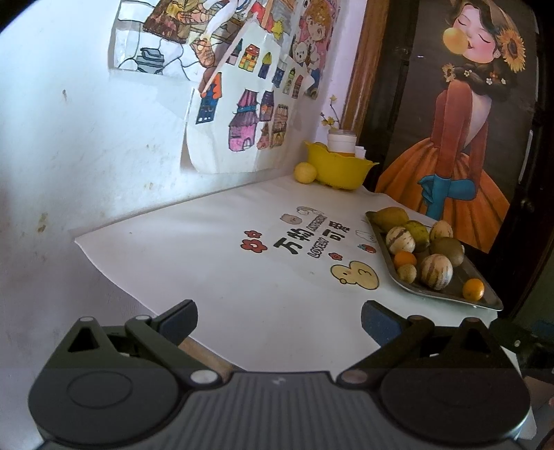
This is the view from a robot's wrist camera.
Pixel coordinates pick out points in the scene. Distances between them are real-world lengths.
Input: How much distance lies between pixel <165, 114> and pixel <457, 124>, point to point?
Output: 1027mm
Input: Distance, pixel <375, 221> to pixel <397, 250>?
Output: 108mm
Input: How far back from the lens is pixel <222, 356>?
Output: 159mm
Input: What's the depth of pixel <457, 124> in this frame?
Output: 762mm
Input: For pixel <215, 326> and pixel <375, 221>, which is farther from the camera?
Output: pixel <375, 221>
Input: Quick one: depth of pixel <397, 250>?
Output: 361mm
